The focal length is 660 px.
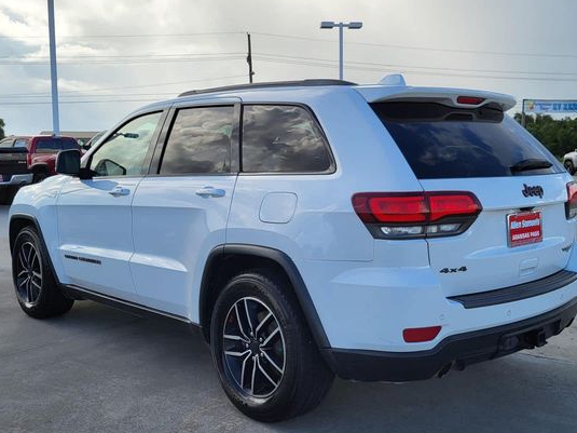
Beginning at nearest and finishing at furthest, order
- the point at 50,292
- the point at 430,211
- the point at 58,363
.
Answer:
the point at 430,211
the point at 58,363
the point at 50,292

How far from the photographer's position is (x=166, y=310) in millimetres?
4218

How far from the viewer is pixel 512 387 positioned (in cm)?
409

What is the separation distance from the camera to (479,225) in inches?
124

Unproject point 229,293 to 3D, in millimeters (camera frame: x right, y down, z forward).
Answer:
(-330, 426, 3654)

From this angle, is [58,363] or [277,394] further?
[58,363]

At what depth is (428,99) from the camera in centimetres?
344

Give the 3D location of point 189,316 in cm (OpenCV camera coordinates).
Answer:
(-61, 61, 401)

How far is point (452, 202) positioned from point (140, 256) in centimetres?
220

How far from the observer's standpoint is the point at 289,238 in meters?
3.28

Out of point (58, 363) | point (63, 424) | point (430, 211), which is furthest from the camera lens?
point (58, 363)

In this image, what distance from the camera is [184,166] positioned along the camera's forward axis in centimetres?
415

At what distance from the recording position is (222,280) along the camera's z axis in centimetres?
384

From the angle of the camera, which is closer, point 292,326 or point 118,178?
point 292,326

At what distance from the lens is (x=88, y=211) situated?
490 centimetres

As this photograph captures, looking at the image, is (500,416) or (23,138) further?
(23,138)

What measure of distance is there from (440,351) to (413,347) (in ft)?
0.44

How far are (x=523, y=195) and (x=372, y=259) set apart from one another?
3.11 feet

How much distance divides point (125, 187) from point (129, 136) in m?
0.50

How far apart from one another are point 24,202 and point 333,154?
3536 millimetres

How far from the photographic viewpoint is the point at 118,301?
4701 mm

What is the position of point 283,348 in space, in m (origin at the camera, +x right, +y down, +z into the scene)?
(-0.03, 0.70, 3.48)

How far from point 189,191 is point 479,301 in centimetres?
181
